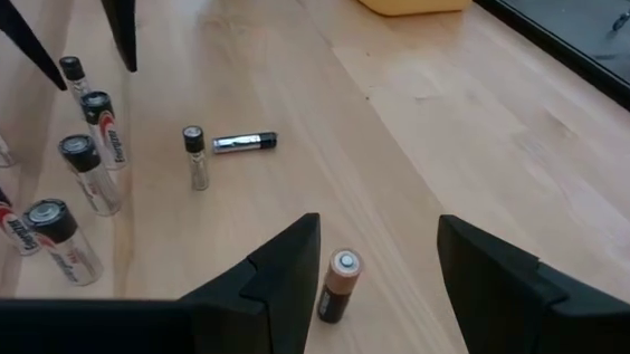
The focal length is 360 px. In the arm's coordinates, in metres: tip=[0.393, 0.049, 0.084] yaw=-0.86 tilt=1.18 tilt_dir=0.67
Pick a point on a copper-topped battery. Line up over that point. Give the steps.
Copper-topped battery: pixel (336, 284)
Spot straight below the gripper: (347, 344)
Gap right in the picture ≈ -0.009 m
Gap up in the picture ≈ 0.010 m
Picture right, in the arm's axes = (cos(yaw), sin(yaw)) = (cos(-0.86), sin(-0.86)) = (0.652, -0.758)
Picture up, in the arm's axes = (-sin(yaw), cos(yaw)) = (0.758, 0.652)
Move = gap right · picture right + gap up · picture up = -0.009 · (0.652, -0.758) + 0.010 · (0.758, 0.652) = (0.002, 0.013) m
New position = tip + move = (0.393, 0.049) + (0.002, 0.013) = (0.395, 0.062) m
Distance to move = √(0.002² + 0.013²) = 0.013 m
Already lined up (within 0.02 m)? 0.013 < 0.02, so yes
